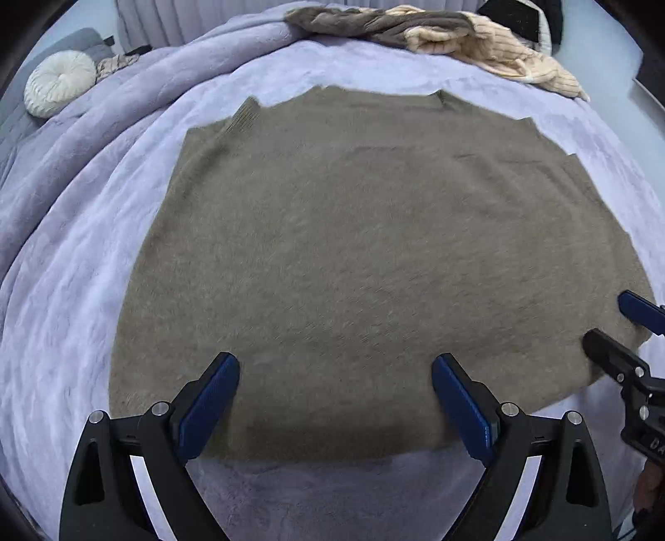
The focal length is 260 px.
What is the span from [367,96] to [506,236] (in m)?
0.20

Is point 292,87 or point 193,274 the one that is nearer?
point 193,274

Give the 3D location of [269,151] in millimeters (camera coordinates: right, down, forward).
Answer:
(-51, -104, 178)

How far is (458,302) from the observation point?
12.4 centimetres

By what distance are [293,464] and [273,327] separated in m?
0.07

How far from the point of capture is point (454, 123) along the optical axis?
0.19 meters

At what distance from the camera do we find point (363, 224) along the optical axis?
0.484 feet

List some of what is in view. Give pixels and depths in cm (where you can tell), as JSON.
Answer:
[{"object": "olive-brown knitted sweater", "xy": [353, 249], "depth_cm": 14.1}, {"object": "lavender bed cover", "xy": [62, 291]}]

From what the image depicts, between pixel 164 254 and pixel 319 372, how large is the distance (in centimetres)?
12.2

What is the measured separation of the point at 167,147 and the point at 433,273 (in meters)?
0.28

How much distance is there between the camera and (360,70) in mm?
250

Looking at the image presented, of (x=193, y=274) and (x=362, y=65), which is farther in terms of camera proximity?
(x=362, y=65)

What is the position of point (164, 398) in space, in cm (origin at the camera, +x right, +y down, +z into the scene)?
(-9.0, 6.0, 10.5)

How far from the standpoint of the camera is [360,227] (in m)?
0.15

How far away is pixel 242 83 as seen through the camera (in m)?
0.24

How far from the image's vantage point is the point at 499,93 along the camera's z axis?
0.23m

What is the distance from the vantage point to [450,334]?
0.12 m
